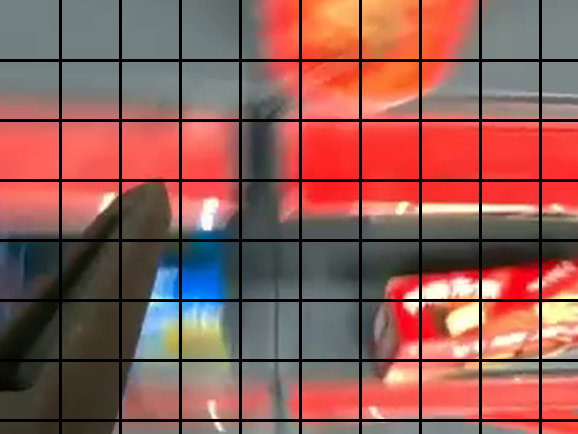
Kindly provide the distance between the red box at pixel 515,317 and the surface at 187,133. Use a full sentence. The red box at pixel 515,317 and the surface at 187,133 are 35 cm apart.
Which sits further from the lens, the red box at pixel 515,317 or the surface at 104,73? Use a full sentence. When the surface at 104,73 and the red box at pixel 515,317 are compared by camera distance, the farther is the red box at pixel 515,317.
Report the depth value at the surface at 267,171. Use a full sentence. The photo places the surface at 267,171 at a depth of 25 cm.
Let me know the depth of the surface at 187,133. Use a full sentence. The surface at 187,133 lies at roughly 23 cm from the camera.
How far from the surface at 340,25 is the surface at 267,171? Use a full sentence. The Euclidean distance from the surface at 267,171 to the surface at 340,25 measures 7 cm.
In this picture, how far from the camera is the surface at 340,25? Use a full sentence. From the lens, the surface at 340,25 is about 19 cm away.
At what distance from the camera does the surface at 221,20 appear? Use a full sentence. Measured from the camera, the surface at 221,20 is 25 cm away.
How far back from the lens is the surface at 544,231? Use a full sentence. Along the camera's viewing axis, the surface at 544,231 is 63 cm out.
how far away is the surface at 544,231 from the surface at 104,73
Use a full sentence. The vector from the surface at 104,73 to the surface at 544,231 has a length of 52 cm.
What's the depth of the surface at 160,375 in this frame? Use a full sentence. Measured from the camera, the surface at 160,375 is 58 cm away.
